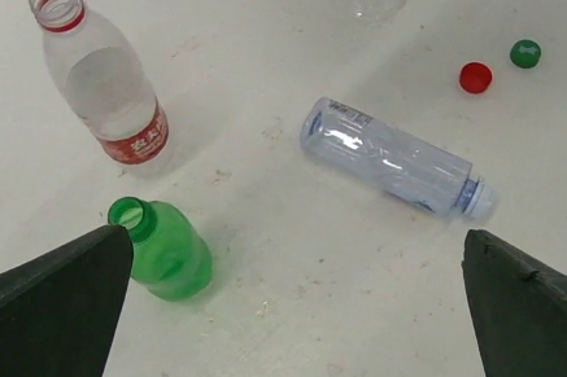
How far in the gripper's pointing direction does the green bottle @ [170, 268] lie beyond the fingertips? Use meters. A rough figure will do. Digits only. 0.12
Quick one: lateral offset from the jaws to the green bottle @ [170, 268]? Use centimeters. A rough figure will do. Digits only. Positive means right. -10
